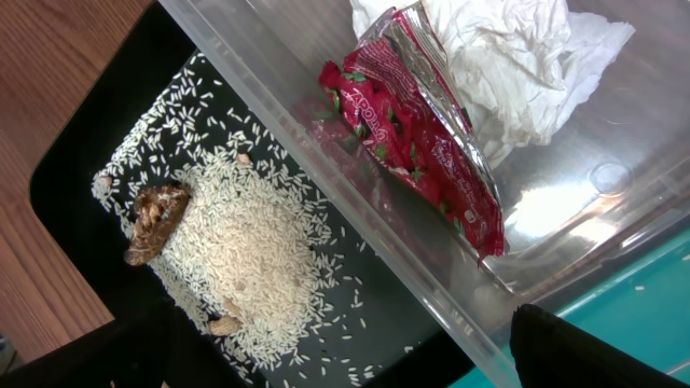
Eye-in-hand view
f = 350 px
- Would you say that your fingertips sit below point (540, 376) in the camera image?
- No
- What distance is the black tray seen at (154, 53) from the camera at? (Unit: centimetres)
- 22.4 cm
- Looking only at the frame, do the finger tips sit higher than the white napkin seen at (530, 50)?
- No
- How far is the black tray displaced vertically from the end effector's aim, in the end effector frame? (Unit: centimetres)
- Up 5.6 cm
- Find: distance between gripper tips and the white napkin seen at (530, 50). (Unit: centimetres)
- 14.7 cm
